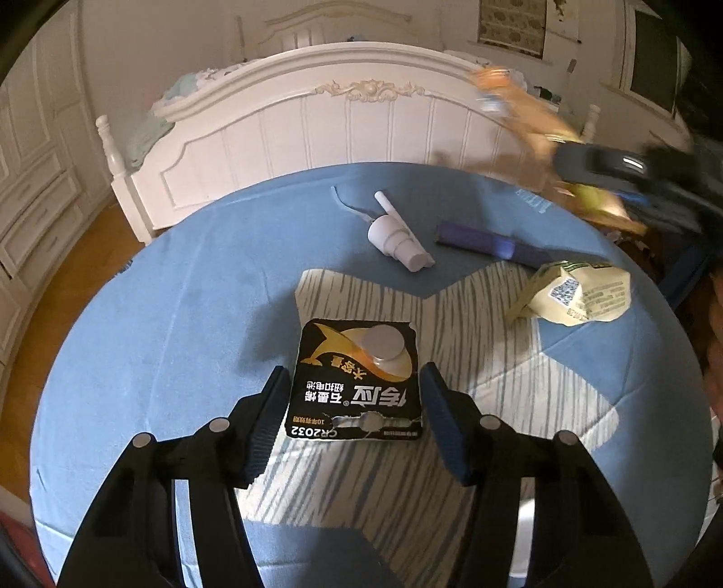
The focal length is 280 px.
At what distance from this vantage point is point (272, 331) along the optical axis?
5.70 inches

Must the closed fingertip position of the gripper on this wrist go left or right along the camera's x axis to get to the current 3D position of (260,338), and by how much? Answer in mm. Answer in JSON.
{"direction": "left", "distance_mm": 50}

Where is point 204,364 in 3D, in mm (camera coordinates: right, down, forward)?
(-80, 33, 131)

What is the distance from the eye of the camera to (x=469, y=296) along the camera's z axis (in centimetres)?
16.2

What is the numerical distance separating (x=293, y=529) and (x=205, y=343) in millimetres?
106

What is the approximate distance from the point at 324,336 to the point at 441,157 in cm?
93.0

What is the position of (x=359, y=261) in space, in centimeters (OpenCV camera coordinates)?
(0.3, -2.7, 17.7)

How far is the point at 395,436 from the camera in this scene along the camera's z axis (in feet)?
0.356

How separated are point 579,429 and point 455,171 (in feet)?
0.837

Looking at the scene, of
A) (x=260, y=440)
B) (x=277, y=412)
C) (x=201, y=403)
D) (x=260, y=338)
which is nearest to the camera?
(x=260, y=440)

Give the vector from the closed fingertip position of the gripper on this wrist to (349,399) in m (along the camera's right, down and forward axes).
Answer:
(-0.002, 0.007, -0.015)

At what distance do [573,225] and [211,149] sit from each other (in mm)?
954

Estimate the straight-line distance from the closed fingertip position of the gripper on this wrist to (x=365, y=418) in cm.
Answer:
2.4

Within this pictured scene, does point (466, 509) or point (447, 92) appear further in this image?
point (447, 92)

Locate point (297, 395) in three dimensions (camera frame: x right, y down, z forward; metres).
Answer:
(-0.025, 0.041, 0.117)

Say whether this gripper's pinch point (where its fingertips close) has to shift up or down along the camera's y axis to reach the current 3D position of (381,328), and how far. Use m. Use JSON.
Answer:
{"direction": "up", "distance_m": 0.022}

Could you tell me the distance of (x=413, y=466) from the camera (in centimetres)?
10.3

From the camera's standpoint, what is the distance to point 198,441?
0.062m

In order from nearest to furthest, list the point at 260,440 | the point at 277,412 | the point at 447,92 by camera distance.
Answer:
the point at 260,440, the point at 277,412, the point at 447,92

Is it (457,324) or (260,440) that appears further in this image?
(457,324)

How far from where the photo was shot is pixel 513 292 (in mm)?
163

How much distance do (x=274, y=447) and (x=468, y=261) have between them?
16.3cm

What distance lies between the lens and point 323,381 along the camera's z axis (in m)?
0.120

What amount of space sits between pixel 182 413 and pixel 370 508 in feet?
0.328

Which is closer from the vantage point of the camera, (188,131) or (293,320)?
(293,320)

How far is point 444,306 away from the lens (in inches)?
6.15

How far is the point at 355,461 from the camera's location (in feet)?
0.345
